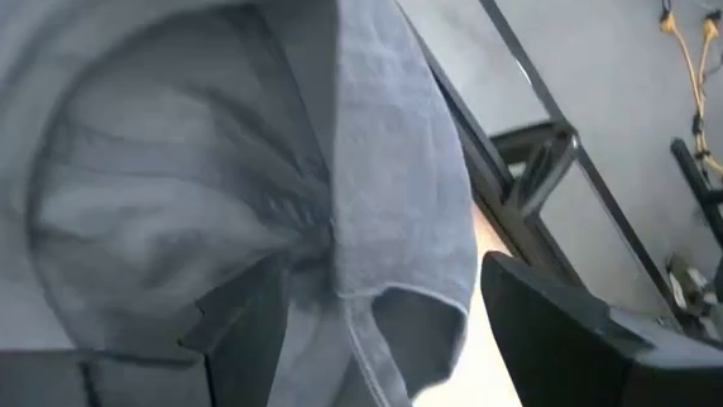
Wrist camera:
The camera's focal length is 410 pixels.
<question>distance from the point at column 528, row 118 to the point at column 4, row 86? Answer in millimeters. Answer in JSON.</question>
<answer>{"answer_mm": 1814}</answer>
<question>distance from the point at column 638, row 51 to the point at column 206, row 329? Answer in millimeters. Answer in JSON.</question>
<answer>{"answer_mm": 2756}</answer>
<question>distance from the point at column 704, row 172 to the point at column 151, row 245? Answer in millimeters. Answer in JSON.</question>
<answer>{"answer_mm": 3052}</answer>
